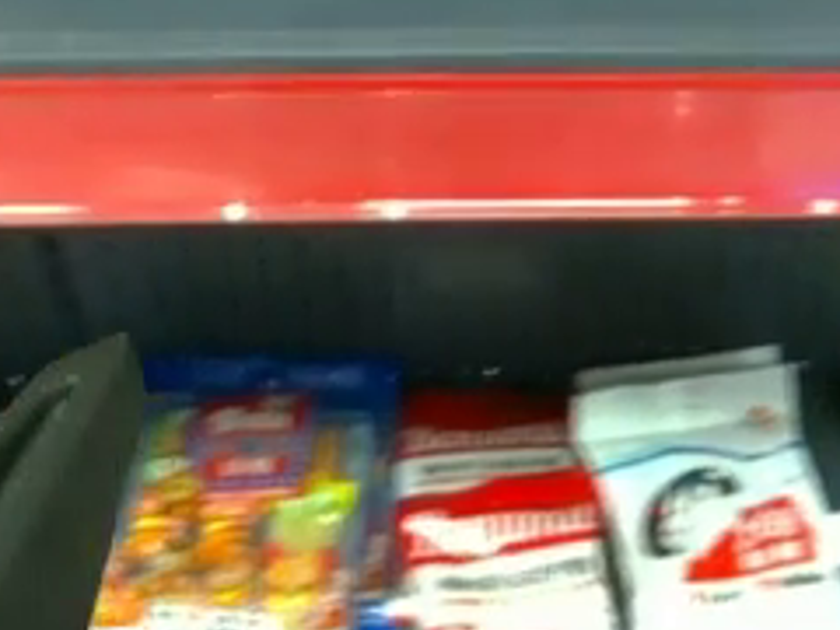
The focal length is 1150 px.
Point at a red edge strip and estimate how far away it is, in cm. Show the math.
Location: (722, 141)
Edge pixels: (570, 76), (571, 220)
Size in the image = √((571 - 570)² + (220 - 76)²) = 144 px
True size ≈ 3.9 cm
Distance from the camera = focal length · true size / size in the image = 1150 · 3.9 / 144 = 31.1 cm
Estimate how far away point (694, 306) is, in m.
0.761
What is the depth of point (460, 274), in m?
0.733
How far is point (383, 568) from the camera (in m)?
0.673
